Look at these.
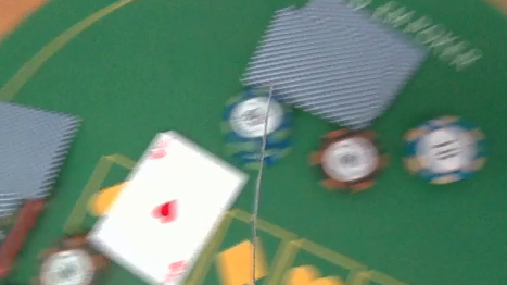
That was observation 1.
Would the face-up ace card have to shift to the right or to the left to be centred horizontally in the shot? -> right
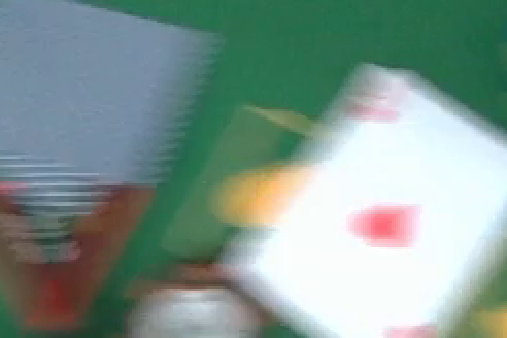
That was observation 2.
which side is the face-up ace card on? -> right
